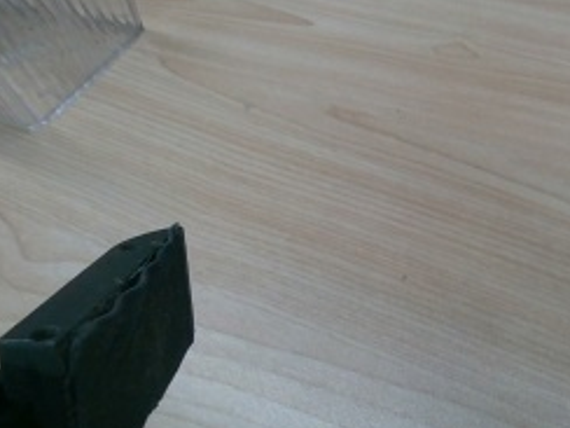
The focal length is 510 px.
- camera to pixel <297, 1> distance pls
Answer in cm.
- about 27.0 centimetres
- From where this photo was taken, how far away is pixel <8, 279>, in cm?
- about 19.4 centimetres
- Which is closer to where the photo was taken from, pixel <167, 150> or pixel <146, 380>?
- pixel <146, 380>
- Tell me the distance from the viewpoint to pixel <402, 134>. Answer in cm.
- about 20.5 centimetres
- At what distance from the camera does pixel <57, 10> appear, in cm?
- about 22.4 centimetres
